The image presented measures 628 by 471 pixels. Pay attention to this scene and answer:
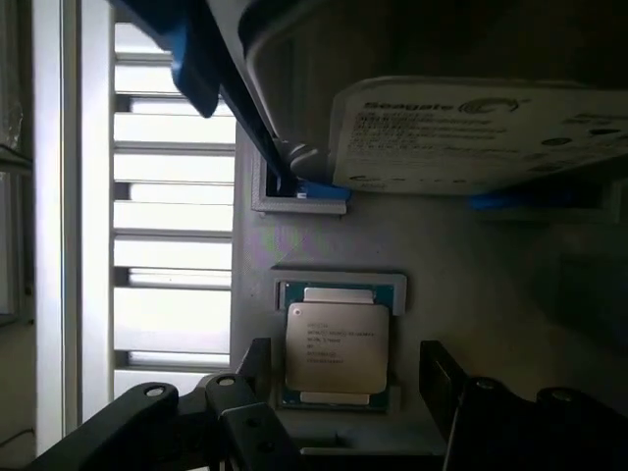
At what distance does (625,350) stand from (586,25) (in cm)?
13.9

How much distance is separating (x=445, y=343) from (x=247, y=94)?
0.478ft

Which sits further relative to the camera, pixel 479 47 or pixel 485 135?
pixel 485 135

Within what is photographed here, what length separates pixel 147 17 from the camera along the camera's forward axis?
37 millimetres

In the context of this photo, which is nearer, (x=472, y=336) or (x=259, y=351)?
(x=259, y=351)

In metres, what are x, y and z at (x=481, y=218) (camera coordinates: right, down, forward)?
(0.073, -0.009, 0.167)

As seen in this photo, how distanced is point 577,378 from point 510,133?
15.3 centimetres

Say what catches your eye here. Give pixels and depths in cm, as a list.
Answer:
- cpu (337, 346): 15.9 cm
- hard drive (471, 132): 6.9 cm

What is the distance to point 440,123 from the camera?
0.064 m

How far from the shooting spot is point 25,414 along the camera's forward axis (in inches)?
41.16

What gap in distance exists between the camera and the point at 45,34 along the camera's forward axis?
174mm

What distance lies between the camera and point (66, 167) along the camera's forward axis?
0.178m

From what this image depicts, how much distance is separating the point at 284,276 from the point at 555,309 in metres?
0.120

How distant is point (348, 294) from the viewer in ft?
0.527

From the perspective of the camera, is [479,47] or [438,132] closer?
[479,47]

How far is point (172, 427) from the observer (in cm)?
8.8

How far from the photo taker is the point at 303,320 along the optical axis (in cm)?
15.9

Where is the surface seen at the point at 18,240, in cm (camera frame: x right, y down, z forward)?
(-72.3, 0.2, 93.5)
